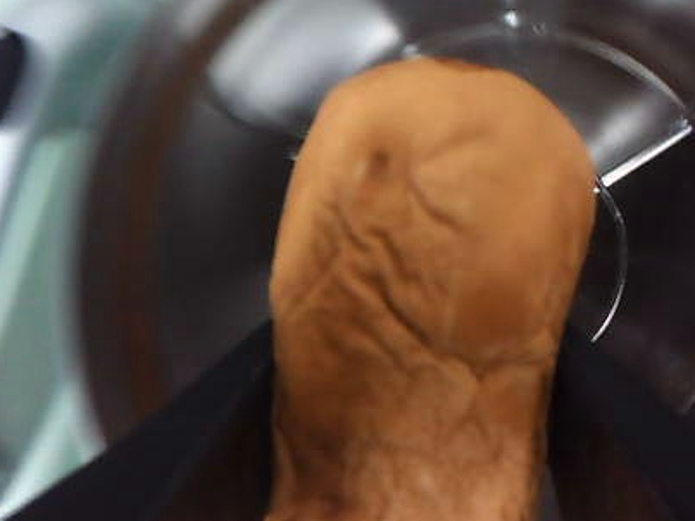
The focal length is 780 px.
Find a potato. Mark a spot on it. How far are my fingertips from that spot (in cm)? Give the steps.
Where the fingertips would meet: at (413, 344), depth: about 12.3 cm
Potato: at (425, 316), depth: about 10.3 cm
Forward = object depth - fingertip depth = 10.3 - 12.3 = -2.0 cm
Right of the fingertips: about 0.1 cm
Down from the fingertips: about -0.9 cm
Straight-line distance = sqrt(forward^2 + right^2 + down^2) = sqrt((-2.0)^2 + 0.1^2 + (-0.9)^2) = 2.2 cm
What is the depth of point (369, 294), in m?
0.104
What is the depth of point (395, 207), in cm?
10.4
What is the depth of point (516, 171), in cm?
10.6
